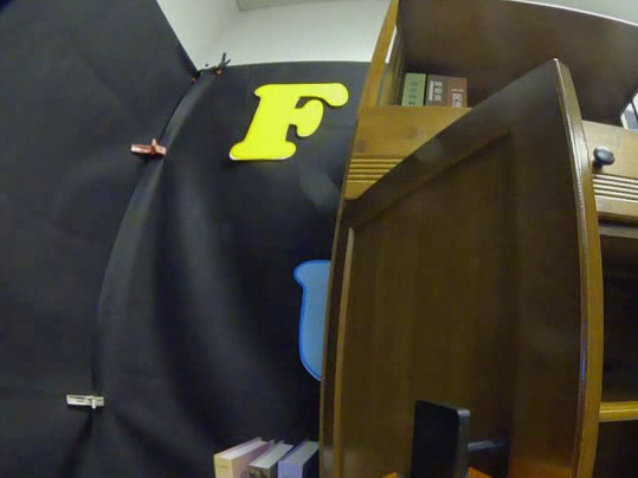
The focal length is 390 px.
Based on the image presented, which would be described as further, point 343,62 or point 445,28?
point 343,62

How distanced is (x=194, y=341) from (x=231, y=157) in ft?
1.752

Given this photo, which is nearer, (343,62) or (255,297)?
(255,297)

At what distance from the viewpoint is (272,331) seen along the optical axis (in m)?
0.843

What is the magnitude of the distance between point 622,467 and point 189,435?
1.007 meters

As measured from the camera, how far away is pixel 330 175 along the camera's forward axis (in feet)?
3.126

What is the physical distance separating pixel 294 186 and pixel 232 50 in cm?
80.5

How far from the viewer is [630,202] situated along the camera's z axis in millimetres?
311

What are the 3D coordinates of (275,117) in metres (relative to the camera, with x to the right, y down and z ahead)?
(-0.141, -0.390, 1.034)

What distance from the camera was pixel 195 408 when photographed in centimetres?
79.9

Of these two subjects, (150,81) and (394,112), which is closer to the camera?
(394,112)

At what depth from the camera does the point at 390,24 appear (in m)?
0.566

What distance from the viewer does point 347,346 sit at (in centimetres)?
34.8

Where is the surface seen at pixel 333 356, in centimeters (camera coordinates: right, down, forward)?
(1.1, 13.3, 36.4)

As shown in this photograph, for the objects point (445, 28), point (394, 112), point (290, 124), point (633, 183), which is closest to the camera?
point (633, 183)

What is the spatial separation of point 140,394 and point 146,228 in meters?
0.468

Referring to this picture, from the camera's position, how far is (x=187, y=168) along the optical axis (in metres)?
1.002

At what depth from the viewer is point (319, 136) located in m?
0.997

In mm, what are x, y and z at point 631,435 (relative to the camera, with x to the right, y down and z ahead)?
(617, 447, 471)

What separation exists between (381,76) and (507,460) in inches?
21.25

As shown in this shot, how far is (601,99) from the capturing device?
70.4 cm

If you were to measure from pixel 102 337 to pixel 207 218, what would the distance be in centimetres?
43.0

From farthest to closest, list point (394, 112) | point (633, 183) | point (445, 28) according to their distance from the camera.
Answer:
point (445, 28) → point (394, 112) → point (633, 183)
